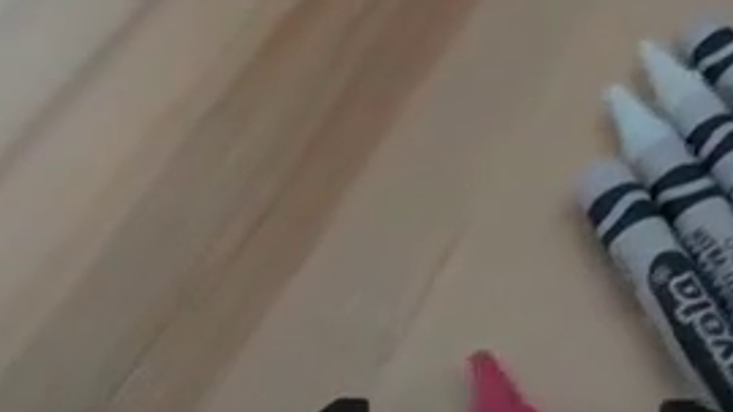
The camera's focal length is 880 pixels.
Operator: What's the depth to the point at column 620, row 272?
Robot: It's about 12 cm away.
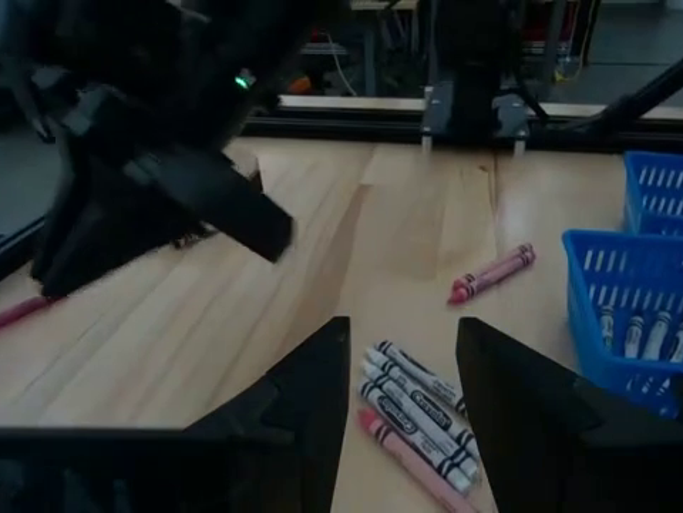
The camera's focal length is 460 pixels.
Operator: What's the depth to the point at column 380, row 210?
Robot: It's about 44 cm away.
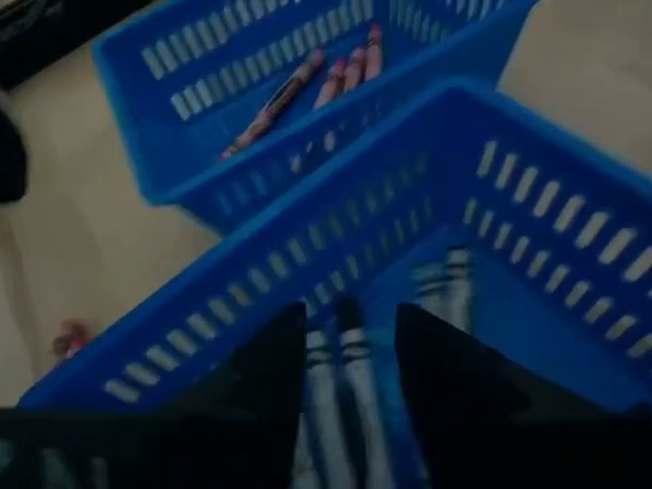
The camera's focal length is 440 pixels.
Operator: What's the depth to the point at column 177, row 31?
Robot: It's about 20 cm away.
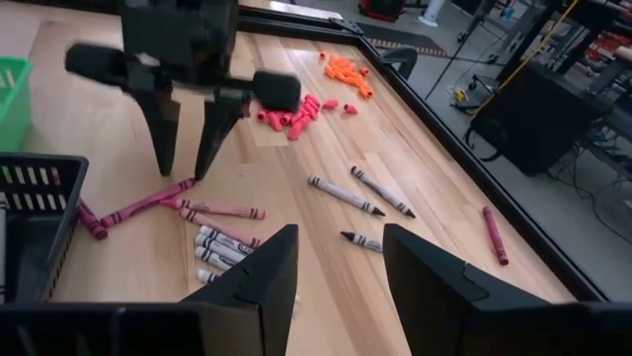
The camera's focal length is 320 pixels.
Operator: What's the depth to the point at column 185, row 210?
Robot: It's about 28 cm away.
